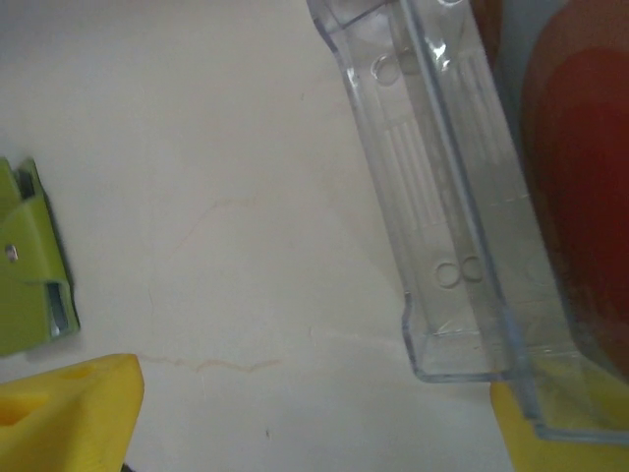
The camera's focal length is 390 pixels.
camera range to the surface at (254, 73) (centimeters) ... 14
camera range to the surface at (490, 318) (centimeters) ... 11
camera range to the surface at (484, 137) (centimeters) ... 10
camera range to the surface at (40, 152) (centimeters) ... 22
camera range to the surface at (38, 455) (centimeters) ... 6
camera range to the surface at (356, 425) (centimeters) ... 13
